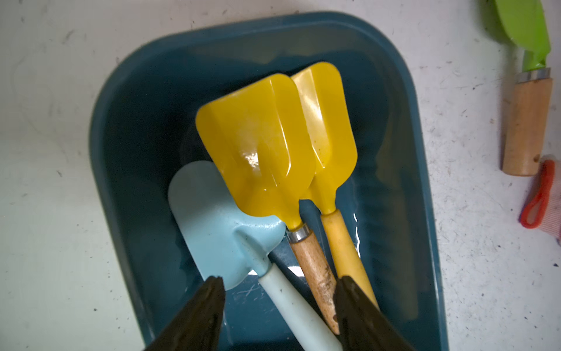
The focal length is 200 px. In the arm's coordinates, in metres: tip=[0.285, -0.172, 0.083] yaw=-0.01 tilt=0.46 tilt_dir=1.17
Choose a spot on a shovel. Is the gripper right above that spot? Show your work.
Shovel: at (230, 240)
Where the gripper would land: (265, 239)
Offset right in the picture ~ -0.027 m
Offset up in the picture ~ 0.001 m
Picture right, in the arm's axes = (cos(yaw), sin(yaw)) = (cos(-0.01), sin(-0.01)) = (1.000, -0.010)
Picture up, in the arm's axes = (-sin(yaw), cos(yaw)) = (0.010, 1.000)
Move = offset right * picture right + offset up * picture up = -0.027 * (1.000, -0.010) + 0.001 * (0.010, 1.000) = (-0.027, 0.001) m
Target = tip + move = (0.285, -0.172) + (-0.027, 0.001) = (0.258, -0.171) m
Length of the move = sqrt((-0.027)**2 + 0.001**2) = 0.027 m
Lined up (within 0.02 m)? 0.027 >= 0.02, so no
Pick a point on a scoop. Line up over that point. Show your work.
Scoop: at (250, 125)
Where the gripper would land: (265, 239)
Offset right in the picture ~ -0.012 m
Offset up in the picture ~ 0.078 m
Picture right, in the arm's axes = (cos(yaw), sin(yaw)) = (cos(-0.01), sin(-0.01)) = (1.000, -0.010)
Picture up, in the arm's axes = (-sin(yaw), cos(yaw)) = (0.010, 1.000)
Move = offset right * picture right + offset up * picture up = -0.012 * (1.000, -0.010) + 0.078 * (0.010, 1.000) = (-0.011, 0.078) m
Target = tip + move = (0.285, -0.172) + (-0.011, 0.078) = (0.274, -0.094) m
Length of the move = sqrt((-0.011)**2 + 0.078**2) = 0.079 m
Already lined up (within 0.02 m)? 0.079 >= 0.02, so no
